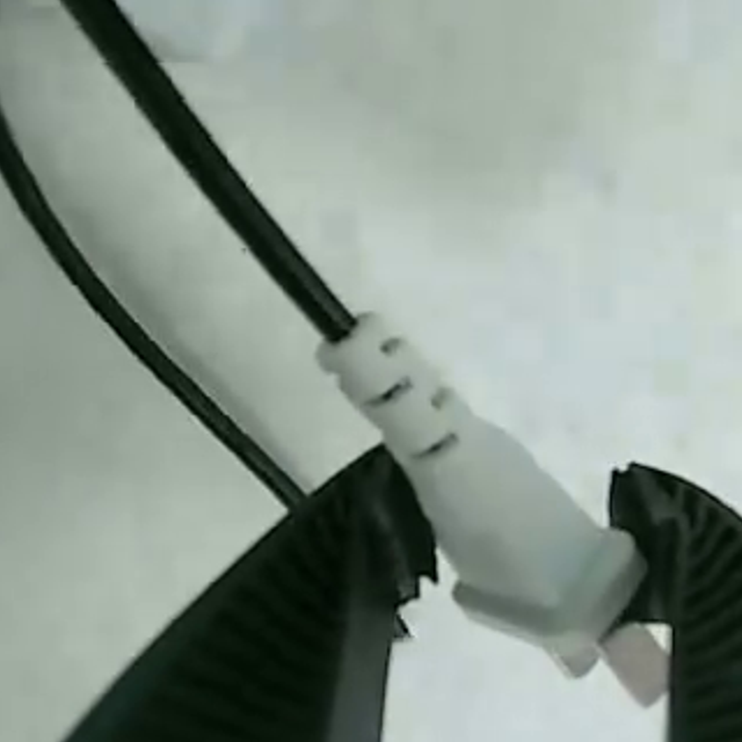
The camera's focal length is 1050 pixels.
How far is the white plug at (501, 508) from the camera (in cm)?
12.1
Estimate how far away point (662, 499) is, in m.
0.120
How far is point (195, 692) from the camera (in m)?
0.090
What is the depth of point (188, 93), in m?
0.150
